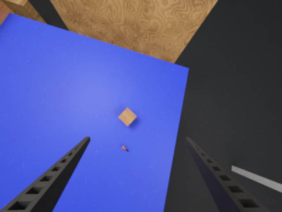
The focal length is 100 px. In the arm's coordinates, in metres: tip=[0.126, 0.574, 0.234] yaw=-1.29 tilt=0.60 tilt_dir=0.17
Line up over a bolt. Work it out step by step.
Bolt: pixel (124, 148)
Spot straight below the gripper: (132, 129)
Offset right in the image ~ -0.026 m
Offset up in the image ~ -0.061 m
Image right, in the arm's axes = (cos(yaw), sin(yaw)) = (cos(-1.29), sin(-1.29)) = (0.277, -0.961)
Image up, in the arm's axes = (-sin(yaw), cos(yaw)) = (0.961, 0.277)
Move = offset right * image right + offset up * image up = -0.026 * (0.277, -0.961) + (-0.061) * (0.961, 0.277) = (-0.066, 0.008) m
Target = tip + move = (0.126, 0.574) + (-0.066, 0.008) = (0.060, 0.582) m
Distance to move = sqrt((-0.066)**2 + 0.008**2) = 0.066 m
Already lined up (within 0.02 m)? 0.066 >= 0.02, so no
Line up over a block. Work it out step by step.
Block: pixel (127, 116)
Spot straight below the gripper: (132, 129)
Offset right in the image ~ -0.019 m
Offset up in the image ~ 0.044 m
Image right, in the arm's axes = (cos(yaw), sin(yaw)) = (cos(-1.29), sin(-1.29)) = (0.277, -0.961)
Image up, in the arm's axes = (-sin(yaw), cos(yaw)) = (0.961, 0.277)
Move = offset right * image right + offset up * image up = -0.019 * (0.277, -0.961) + 0.044 * (0.961, 0.277) = (0.037, 0.030) m
Target = tip + move = (0.126, 0.574) + (0.037, 0.030) = (0.163, 0.604) m
Distance to move = sqrt(0.037**2 + 0.030**2) = 0.048 m
Already lined up (within 0.02 m)? 0.048 >= 0.02, so no
